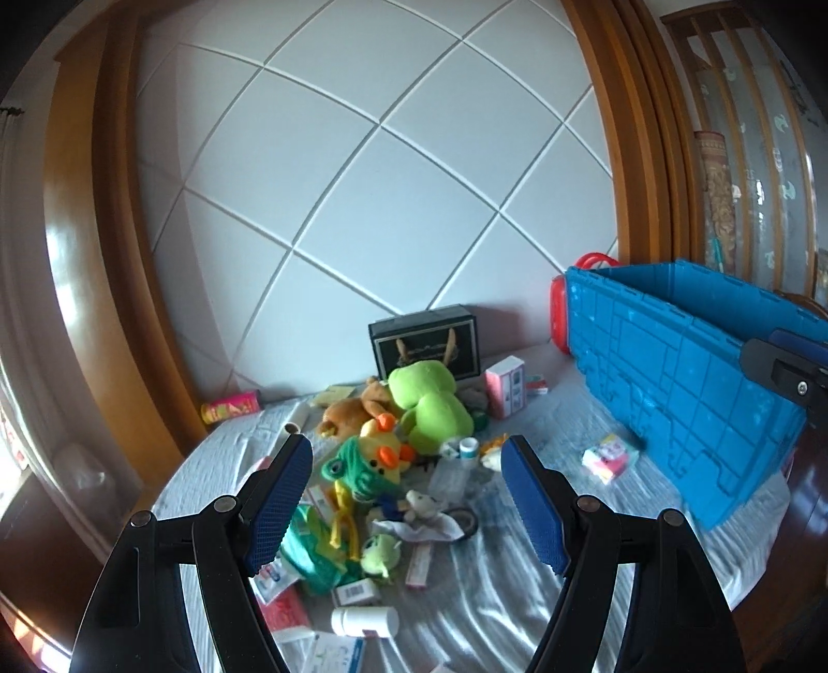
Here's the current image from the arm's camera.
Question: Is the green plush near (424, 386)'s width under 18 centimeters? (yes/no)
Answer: Yes.

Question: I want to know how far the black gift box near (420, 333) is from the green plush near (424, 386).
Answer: 21.2 centimeters.

